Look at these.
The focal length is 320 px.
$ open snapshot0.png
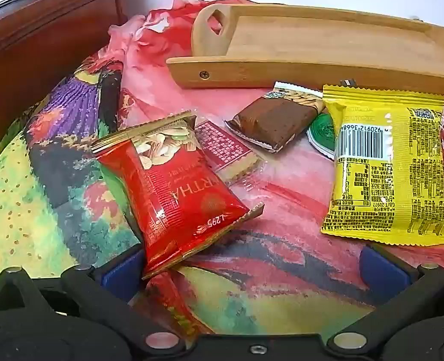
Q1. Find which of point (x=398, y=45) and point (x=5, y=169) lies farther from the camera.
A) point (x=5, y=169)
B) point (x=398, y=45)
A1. B

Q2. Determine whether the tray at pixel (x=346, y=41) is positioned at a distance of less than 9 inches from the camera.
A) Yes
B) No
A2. B

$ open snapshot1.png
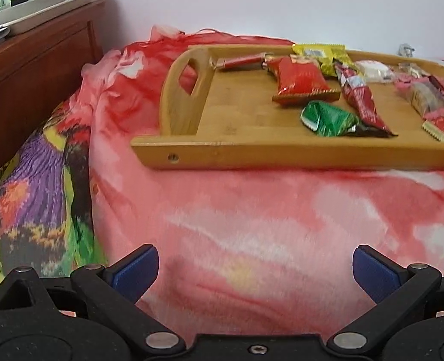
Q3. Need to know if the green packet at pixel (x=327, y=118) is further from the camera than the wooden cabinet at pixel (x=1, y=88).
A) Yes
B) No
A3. B

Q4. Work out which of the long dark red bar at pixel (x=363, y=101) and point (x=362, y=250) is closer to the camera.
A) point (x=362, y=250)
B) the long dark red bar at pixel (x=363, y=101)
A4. A

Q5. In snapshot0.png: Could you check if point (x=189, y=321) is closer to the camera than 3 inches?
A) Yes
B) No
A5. B

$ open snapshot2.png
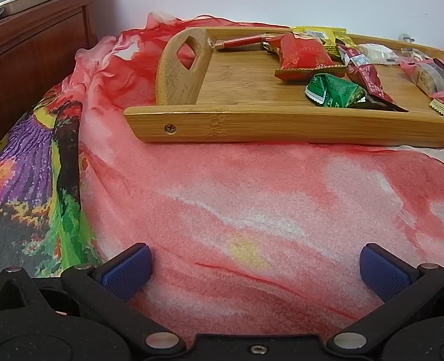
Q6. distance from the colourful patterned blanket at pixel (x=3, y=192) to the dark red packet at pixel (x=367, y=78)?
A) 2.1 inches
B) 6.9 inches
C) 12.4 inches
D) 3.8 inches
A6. C

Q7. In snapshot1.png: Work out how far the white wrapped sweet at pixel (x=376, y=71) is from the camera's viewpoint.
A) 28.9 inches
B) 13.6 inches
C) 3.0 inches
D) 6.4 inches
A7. B

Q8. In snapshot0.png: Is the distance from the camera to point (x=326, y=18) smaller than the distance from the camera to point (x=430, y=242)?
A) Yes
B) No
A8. B

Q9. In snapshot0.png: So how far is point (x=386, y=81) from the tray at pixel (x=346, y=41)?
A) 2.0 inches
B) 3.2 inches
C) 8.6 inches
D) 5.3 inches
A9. D

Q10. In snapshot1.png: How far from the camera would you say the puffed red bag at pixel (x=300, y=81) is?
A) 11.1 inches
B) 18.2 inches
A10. A

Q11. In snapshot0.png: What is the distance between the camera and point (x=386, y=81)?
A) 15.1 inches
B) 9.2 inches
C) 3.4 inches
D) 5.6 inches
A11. B

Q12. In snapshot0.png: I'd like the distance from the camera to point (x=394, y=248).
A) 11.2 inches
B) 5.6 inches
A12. B

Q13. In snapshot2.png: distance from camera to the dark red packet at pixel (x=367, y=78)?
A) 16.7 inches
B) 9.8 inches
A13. B

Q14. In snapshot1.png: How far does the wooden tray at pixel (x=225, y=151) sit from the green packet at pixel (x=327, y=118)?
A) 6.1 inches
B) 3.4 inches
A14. B

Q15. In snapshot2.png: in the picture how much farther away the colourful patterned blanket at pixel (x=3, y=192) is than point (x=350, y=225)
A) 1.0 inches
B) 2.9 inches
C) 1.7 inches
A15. C

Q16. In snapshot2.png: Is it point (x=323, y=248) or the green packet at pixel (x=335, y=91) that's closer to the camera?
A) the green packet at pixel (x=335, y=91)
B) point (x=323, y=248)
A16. B

